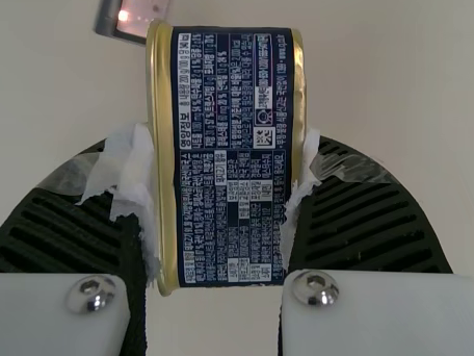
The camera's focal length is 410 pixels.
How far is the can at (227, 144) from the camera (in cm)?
12.4
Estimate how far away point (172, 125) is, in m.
0.118
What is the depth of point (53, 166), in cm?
31.6
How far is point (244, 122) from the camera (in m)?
0.118
